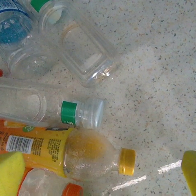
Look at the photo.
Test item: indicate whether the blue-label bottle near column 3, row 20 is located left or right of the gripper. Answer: Left, no doubt.
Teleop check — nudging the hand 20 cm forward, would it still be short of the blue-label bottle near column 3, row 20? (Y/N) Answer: N
